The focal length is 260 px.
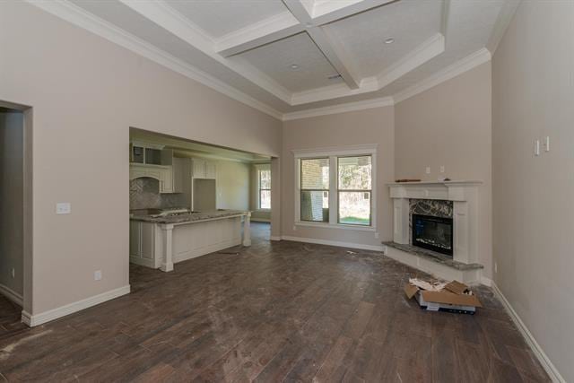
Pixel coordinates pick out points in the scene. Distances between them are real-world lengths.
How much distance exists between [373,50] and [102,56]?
3.76 m

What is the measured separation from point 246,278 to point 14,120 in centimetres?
341

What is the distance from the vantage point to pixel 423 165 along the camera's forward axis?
185 inches

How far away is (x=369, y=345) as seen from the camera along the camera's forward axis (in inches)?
89.3

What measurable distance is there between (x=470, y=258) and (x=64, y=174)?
532 cm

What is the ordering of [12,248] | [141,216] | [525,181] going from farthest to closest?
[141,216], [12,248], [525,181]

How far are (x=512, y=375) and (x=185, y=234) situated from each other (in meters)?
4.64

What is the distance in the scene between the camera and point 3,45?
7.65 feet

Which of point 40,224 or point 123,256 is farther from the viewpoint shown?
point 123,256

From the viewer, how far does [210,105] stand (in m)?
4.56

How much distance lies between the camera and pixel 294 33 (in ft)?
11.4

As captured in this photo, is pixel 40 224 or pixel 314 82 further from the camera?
pixel 314 82

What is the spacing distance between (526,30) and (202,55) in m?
3.79

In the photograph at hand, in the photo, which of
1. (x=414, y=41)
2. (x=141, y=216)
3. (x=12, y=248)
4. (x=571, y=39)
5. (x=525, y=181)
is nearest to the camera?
(x=571, y=39)

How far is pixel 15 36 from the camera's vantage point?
2402mm

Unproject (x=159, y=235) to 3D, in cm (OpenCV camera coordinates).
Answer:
(-216, 74, 437)

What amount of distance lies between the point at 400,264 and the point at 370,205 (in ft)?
4.94

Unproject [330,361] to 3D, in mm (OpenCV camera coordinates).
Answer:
(345, 1353, 2057)

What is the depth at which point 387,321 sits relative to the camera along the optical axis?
269cm

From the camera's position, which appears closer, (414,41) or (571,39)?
(571,39)

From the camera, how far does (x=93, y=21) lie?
2924mm

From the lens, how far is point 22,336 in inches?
92.7

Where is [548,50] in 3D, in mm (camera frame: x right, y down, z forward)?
(2067, -1113, 2047)
